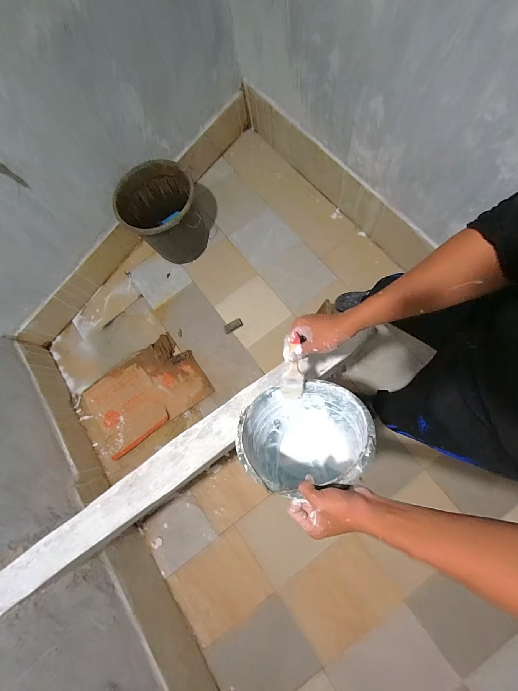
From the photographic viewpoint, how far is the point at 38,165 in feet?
3.693

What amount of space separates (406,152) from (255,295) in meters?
0.849

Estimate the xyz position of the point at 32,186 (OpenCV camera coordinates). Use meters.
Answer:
(-0.910, -0.639, 1.156)

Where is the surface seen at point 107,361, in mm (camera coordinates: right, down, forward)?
(-885, 91, 1681)

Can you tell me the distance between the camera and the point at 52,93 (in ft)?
3.332

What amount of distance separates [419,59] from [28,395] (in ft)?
6.365

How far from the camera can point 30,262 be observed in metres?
1.355

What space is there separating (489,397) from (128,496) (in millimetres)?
821

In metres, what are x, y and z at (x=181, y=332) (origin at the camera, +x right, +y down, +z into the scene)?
(-0.409, -0.068, 1.526)

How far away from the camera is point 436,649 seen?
1.084 m

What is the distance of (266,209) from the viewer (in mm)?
1629

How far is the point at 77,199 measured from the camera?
1.321m

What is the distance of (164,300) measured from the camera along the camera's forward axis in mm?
1637

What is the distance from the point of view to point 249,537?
4.230 feet

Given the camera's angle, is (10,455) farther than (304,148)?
No

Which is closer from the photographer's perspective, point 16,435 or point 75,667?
point 75,667

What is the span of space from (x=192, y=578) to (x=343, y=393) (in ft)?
4.016

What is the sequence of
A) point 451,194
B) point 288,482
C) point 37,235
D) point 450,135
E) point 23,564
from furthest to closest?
point 37,235, point 451,194, point 450,135, point 23,564, point 288,482

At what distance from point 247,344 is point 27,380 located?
106.5 centimetres

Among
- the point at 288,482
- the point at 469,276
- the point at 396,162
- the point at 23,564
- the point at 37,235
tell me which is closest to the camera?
the point at 469,276

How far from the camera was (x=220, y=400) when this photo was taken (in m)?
1.414

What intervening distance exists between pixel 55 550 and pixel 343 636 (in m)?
1.151
